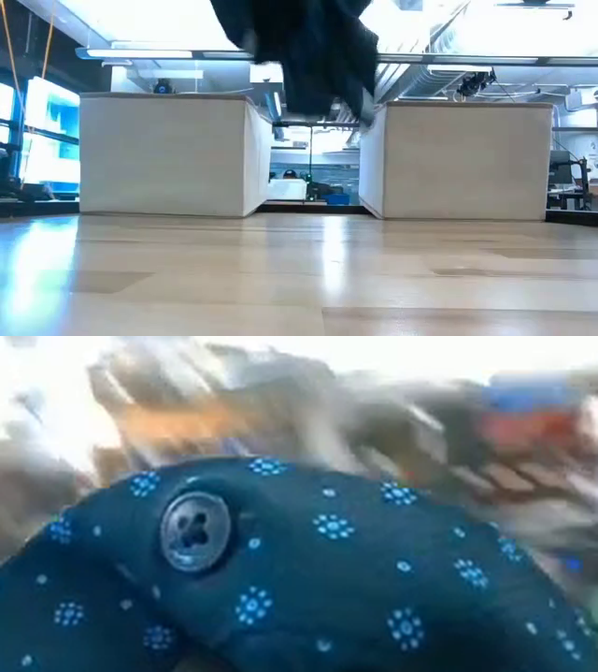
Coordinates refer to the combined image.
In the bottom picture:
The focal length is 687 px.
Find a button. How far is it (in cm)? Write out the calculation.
Location: (195, 531)
Edges: (187, 572), (203, 493)
Span in pixels = sqrt((203 - 187)**2 + (572 - 493)**2) = 81 px
True span ~ 1.3 cm
Depth = focal length * true span / span in pixels = 687 * 1.3 / 81 = 11.0 cm
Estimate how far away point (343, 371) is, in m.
3.846
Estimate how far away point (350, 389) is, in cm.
386.2
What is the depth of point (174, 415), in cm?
377.3
